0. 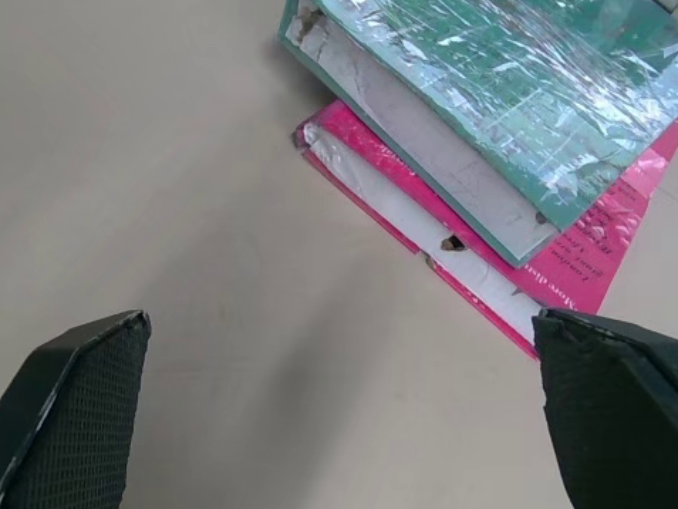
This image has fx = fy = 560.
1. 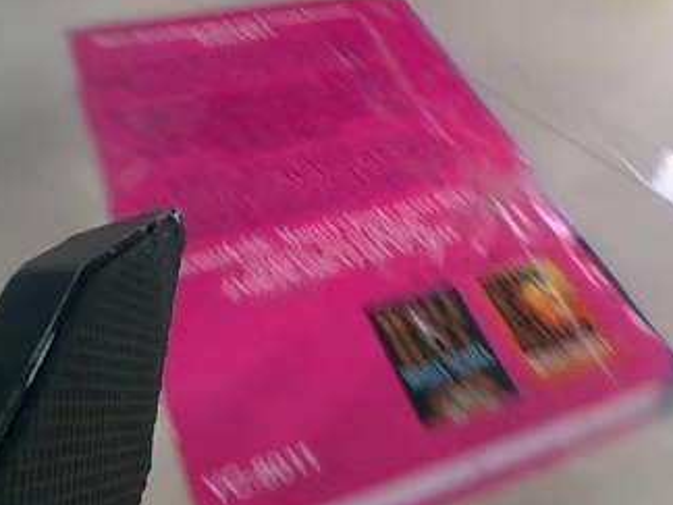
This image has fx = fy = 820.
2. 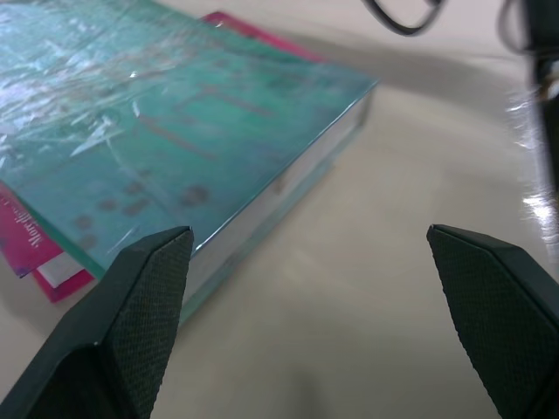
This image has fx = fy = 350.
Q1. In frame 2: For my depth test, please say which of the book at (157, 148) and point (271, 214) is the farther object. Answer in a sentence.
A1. Out of the book at (157, 148) and point (271, 214), the one further from the camera is point (271, 214).

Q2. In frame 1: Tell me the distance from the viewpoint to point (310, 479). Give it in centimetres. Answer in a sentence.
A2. The camera sees point (310, 479) at a depth of 22.5 centimetres.

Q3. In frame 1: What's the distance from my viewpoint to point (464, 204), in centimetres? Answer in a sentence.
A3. Point (464, 204) lies at roughly 29.1 centimetres from the camera.

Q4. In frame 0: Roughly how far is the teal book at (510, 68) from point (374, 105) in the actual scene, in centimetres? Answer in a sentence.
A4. The teal book at (510, 68) and point (374, 105) are 7.1 centimetres apart.

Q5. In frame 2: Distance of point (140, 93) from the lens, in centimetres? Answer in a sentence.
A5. Looking through the camera, point (140, 93) is about 16.7 centimetres away.

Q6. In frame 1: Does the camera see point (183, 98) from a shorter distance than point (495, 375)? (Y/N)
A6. N.

